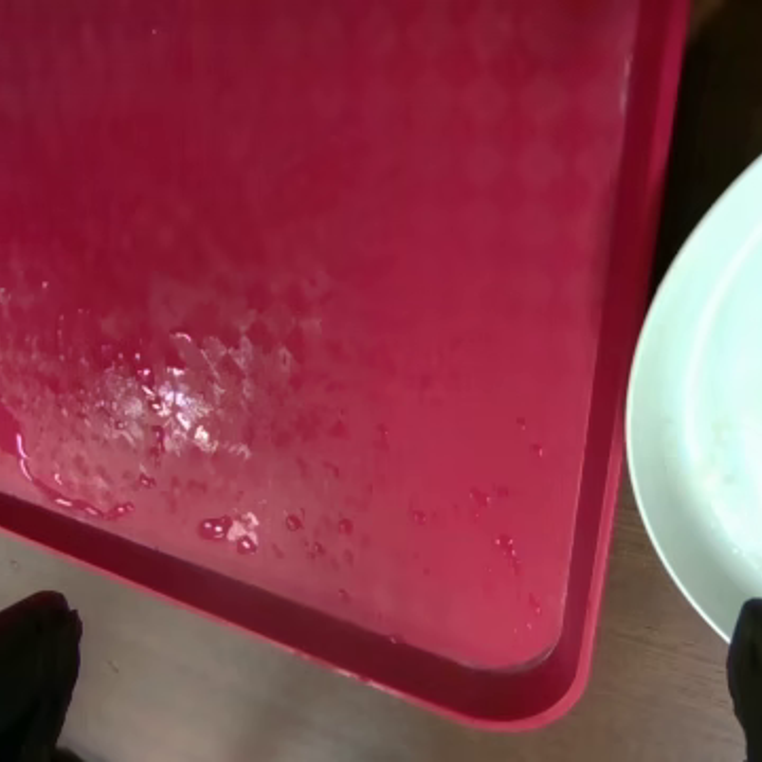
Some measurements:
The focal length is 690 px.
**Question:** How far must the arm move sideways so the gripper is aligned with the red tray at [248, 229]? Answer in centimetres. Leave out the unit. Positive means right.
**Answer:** -6

